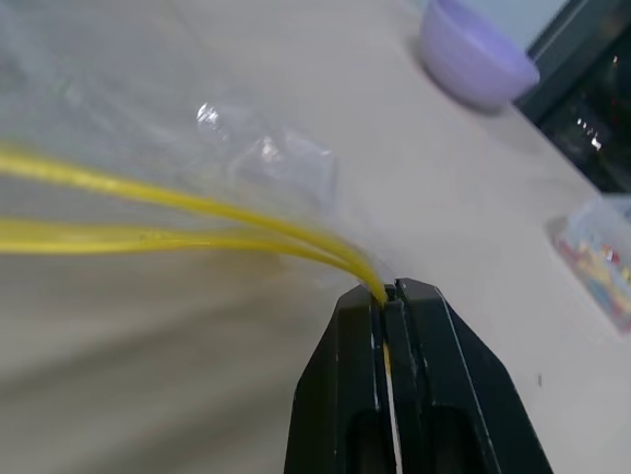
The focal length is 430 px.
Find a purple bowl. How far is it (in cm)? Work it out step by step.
Pixel: (469, 57)
Edges: (423, 19), (516, 97)
Apparent size = sqrt((516 - 423)**2 + (97 - 19)**2) = 121 px
Real size ~ 11.4 cm
Distance = focal length * real size / apparent size = 430 * 11.4 / 121 = 40.5 cm
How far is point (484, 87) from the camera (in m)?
0.398
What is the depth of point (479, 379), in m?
0.065
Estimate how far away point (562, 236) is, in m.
0.329
